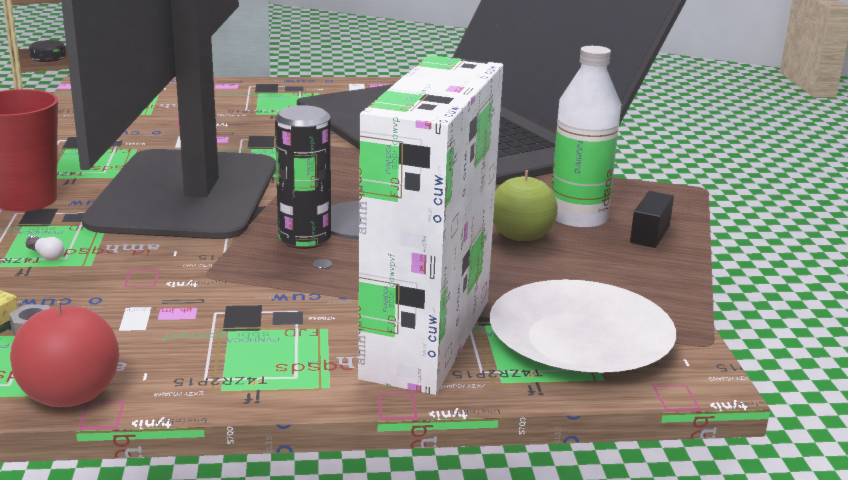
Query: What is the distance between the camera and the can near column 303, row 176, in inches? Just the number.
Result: 40.6
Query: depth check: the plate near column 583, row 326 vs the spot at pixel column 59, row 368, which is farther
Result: plate near column 583, row 326
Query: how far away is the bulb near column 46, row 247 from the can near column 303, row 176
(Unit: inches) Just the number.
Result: 9.9
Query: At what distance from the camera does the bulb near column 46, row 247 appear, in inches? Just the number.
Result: 40.0
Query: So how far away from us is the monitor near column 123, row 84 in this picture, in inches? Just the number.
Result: 36.9
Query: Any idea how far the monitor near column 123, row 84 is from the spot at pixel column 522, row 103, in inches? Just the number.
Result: 24.8
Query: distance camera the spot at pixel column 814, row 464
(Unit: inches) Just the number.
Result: 73.1
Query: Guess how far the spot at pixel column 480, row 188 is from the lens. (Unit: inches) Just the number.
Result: 34.6
